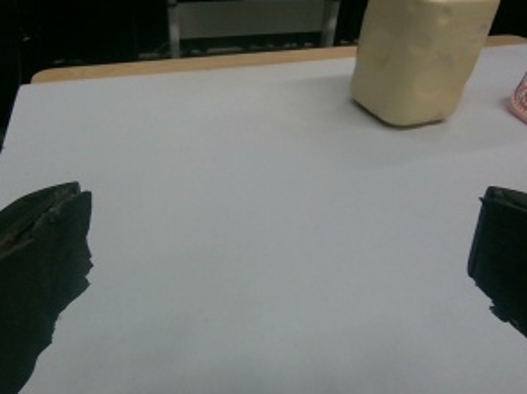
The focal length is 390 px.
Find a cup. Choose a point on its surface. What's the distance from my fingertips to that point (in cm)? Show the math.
Where the fingertips would meet: pixel (275, 210), depth ≈ 11.4 cm
Cup: pixel (431, 15), depth ≈ 29.3 cm
Ahead = object depth - fingertip depth = 29.3 - 11.4 = 17.9 cm
Right of the fingertips ≈ 13.4 cm
Down from the fingertips ≈ -13.6 cm
Straight-line distance = √(ahead² + right² + down²) = √(17.9² + 13.4² + (-13.6)²) = 26.2 cm
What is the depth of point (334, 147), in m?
0.326
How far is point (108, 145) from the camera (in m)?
0.313
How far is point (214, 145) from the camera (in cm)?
31.9
